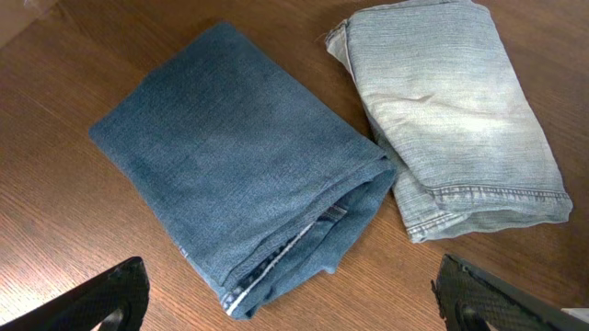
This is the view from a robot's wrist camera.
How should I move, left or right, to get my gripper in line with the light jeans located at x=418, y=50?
right
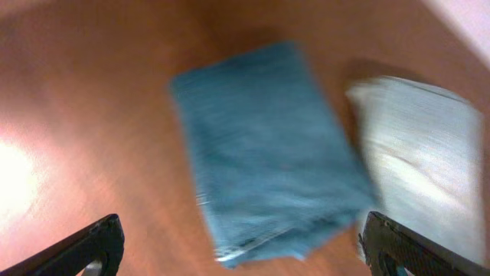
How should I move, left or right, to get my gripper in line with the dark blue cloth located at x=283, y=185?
right
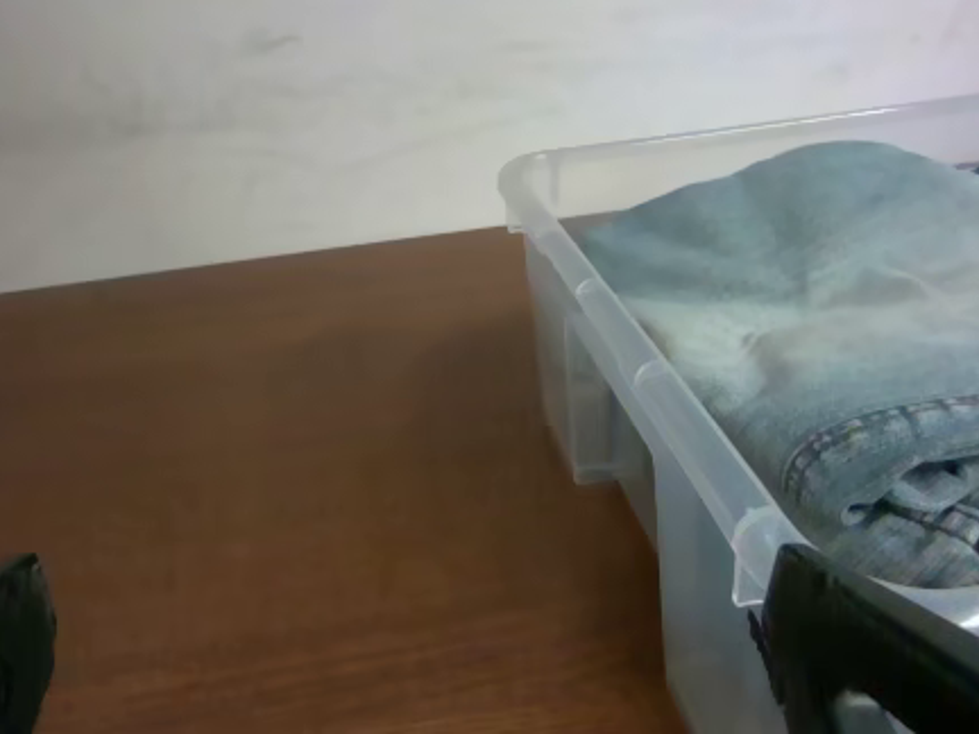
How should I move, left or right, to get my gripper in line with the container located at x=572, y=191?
right
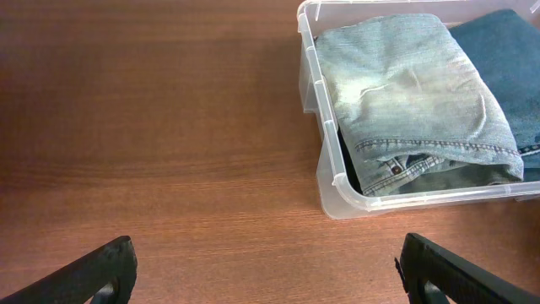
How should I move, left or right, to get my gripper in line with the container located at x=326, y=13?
right
